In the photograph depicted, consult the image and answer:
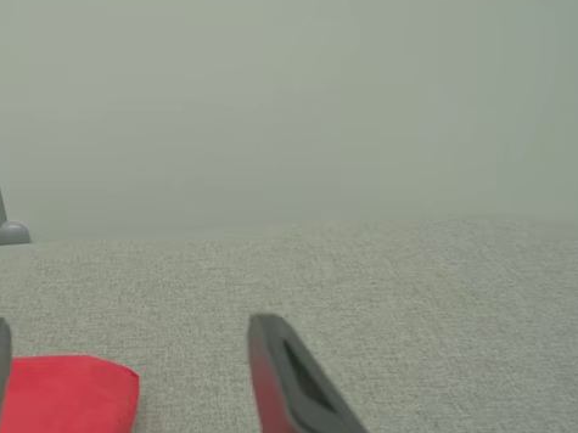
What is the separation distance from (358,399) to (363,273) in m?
0.118

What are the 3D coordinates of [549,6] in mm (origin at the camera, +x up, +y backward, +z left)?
(218, -759, -263)

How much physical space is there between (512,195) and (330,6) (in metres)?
0.343

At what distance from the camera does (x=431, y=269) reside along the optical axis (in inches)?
16.02

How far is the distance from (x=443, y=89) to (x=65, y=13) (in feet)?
1.418

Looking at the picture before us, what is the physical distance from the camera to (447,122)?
2.601 ft

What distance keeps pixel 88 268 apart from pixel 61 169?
0.364 meters

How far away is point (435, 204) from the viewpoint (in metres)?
0.841

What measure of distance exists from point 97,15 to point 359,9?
27.7 cm

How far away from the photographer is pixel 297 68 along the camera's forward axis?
718 mm

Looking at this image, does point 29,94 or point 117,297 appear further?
point 29,94

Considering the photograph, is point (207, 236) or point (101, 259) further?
point (207, 236)

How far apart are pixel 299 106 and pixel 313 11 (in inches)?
3.99

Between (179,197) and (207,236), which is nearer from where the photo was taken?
(207,236)

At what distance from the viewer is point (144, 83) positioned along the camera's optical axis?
68.2 cm

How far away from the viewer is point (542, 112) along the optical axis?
32.08 inches

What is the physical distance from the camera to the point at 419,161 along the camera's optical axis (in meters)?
0.807

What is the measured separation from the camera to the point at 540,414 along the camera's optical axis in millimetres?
294

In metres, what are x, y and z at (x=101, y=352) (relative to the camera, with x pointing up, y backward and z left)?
(-0.070, -0.298, 0.095)

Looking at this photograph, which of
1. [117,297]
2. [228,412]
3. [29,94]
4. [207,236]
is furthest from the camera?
[29,94]

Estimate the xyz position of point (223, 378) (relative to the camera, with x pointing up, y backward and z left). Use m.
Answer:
(-0.079, -0.291, 0.030)

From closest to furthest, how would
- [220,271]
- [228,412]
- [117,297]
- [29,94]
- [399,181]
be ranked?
[228,412]
[117,297]
[220,271]
[29,94]
[399,181]

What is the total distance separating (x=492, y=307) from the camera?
37.2 cm
